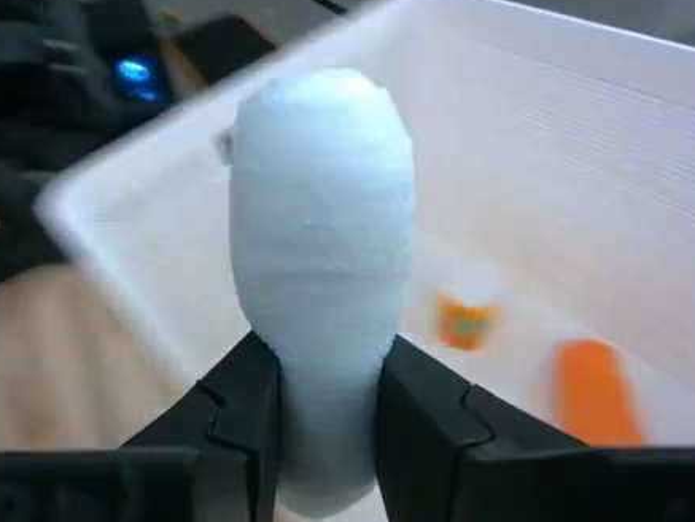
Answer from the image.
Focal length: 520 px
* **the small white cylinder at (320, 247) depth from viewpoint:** 8 cm
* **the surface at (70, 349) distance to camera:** 44 cm
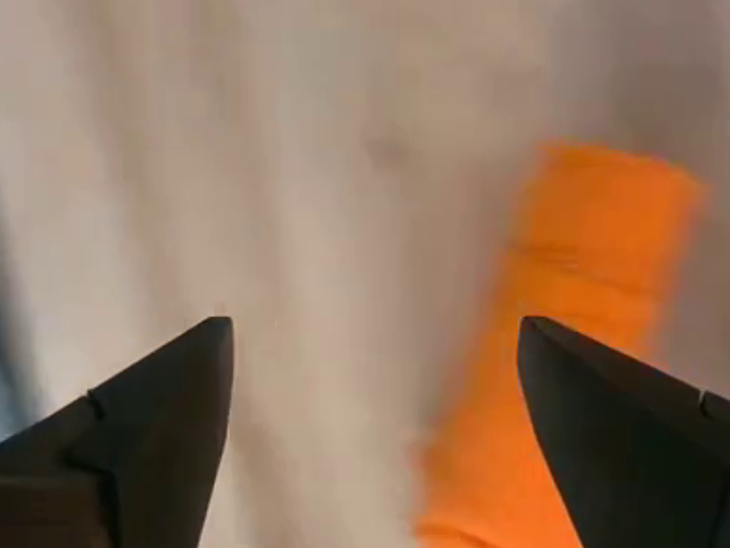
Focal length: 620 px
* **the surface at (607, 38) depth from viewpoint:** 18 cm
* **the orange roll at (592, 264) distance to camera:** 17 cm
